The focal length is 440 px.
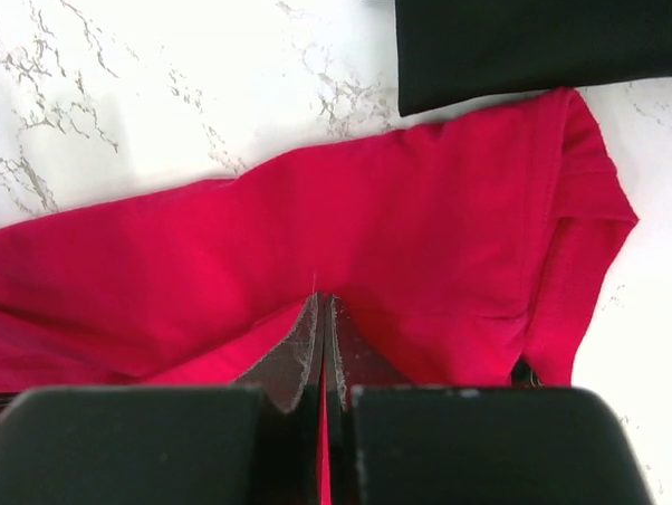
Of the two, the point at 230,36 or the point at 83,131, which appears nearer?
the point at 230,36

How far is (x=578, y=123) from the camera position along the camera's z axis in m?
0.156

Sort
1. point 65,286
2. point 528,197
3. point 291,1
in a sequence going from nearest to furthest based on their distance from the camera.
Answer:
point 528,197 < point 291,1 < point 65,286

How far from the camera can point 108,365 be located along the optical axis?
0.223 metres

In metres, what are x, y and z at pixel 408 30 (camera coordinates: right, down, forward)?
(0.025, -0.078, 0.152)

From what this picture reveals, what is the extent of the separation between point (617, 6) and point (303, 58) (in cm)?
11.2

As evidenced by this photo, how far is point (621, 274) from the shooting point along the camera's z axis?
0.176 meters

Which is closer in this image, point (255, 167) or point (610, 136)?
point (610, 136)

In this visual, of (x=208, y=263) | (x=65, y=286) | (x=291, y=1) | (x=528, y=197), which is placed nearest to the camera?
(x=528, y=197)

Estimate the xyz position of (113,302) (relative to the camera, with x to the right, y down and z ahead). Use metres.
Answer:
(-0.113, 0.025, 0.218)

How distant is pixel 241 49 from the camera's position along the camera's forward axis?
18.6cm

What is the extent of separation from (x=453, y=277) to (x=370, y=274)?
0.110ft

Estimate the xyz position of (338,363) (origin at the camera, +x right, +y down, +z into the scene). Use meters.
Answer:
(0.001, 0.023, 0.090)

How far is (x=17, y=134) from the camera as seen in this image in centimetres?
21.5

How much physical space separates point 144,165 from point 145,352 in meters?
0.093

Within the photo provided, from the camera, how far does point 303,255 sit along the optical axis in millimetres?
189

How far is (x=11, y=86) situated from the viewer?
210 millimetres

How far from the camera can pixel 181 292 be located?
207 millimetres

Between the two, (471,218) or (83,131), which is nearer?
(471,218)

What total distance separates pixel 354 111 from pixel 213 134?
65 mm

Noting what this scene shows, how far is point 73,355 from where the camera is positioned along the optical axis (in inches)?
9.01

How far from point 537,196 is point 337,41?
0.100 m

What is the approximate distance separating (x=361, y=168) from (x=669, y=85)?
0.117 metres
